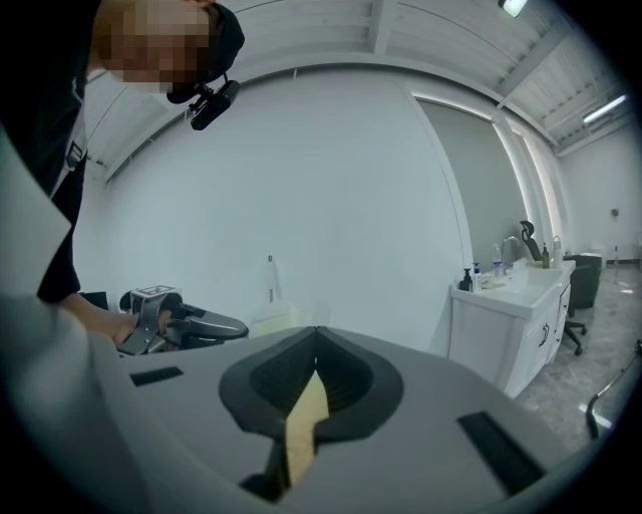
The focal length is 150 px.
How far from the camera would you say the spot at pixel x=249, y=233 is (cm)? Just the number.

79.7

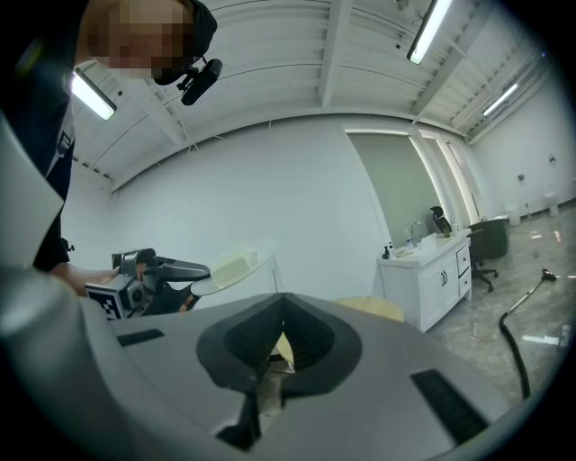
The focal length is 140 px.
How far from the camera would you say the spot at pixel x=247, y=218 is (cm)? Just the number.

129.5

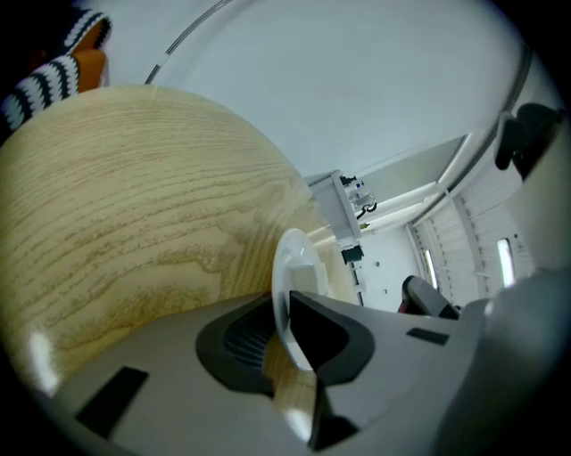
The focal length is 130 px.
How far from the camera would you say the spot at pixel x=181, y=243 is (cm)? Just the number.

6.8

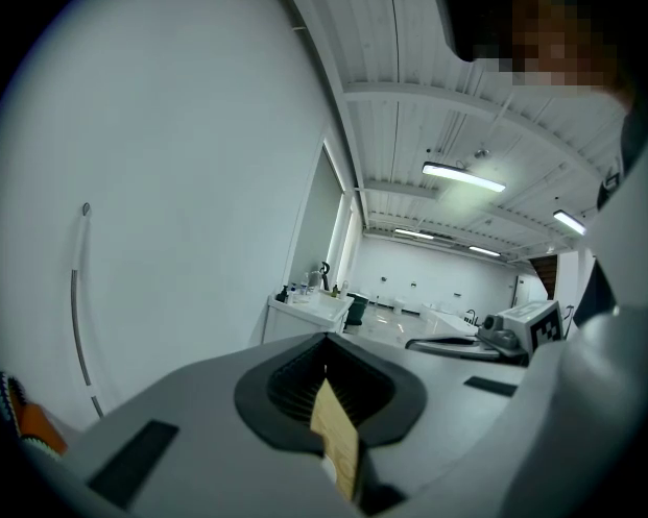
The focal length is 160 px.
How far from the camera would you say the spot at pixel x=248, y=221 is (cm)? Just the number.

76.5

